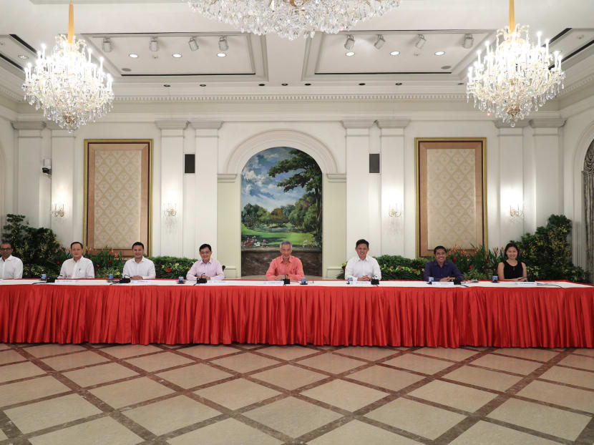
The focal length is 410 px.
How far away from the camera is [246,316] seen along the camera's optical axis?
500cm

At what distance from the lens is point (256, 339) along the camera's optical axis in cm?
498

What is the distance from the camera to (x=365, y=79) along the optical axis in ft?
28.7

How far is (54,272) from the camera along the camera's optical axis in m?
8.58

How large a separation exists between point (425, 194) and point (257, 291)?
224 inches

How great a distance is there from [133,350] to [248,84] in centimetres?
619

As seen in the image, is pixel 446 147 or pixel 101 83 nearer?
pixel 101 83

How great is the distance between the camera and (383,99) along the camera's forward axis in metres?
9.32

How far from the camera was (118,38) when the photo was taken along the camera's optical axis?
22.9 feet

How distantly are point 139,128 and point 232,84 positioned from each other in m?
2.44

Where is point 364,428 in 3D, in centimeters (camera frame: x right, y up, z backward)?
(48, -148, -295)

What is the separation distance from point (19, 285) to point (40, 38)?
13.8 ft

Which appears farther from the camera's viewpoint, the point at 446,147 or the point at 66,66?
the point at 446,147

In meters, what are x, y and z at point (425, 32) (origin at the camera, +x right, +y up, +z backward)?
(2.10, 3.11, -6.73)

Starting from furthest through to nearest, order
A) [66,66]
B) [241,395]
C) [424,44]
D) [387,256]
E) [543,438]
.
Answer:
[387,256] → [424,44] → [66,66] → [241,395] → [543,438]

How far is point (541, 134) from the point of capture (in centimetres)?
916

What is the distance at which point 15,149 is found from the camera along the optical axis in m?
9.36

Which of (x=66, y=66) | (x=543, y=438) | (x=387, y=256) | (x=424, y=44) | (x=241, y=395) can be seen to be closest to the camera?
(x=543, y=438)

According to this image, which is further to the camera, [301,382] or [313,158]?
[313,158]

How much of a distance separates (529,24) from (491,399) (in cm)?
563

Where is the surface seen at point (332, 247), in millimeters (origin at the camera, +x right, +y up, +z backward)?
(812, -582, -9422)

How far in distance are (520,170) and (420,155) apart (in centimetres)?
224

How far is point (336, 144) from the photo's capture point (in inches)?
372
